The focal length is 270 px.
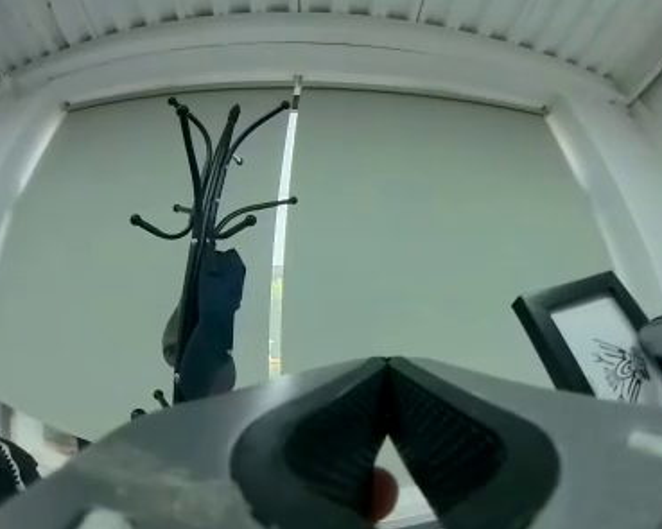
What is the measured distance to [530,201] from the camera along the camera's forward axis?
113.6 centimetres

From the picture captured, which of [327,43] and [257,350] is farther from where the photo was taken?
[327,43]

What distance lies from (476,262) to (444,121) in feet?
2.828

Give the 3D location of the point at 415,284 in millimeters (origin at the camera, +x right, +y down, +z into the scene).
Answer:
(326, 83, 1024)

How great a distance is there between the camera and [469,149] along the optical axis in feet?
4.058

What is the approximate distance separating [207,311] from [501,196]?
1.330 metres

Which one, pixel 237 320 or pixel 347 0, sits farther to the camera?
pixel 347 0

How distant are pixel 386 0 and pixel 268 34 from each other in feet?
2.372

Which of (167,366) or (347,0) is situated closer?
(167,366)

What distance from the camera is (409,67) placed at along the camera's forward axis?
1268 mm

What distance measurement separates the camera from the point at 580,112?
1.128 m

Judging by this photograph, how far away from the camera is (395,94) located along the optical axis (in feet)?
4.483

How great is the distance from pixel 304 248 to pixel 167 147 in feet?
3.057

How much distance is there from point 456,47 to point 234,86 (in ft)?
4.470

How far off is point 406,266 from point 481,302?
0.346 meters

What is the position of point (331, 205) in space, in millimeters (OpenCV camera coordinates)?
(-3, -251, 1135)

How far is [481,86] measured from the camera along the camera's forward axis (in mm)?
1297

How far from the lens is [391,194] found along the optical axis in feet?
3.769

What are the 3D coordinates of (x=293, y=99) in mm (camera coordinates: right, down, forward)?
(-238, -912, 1344)

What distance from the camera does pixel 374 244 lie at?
1.077m

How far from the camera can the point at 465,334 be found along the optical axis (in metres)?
0.958
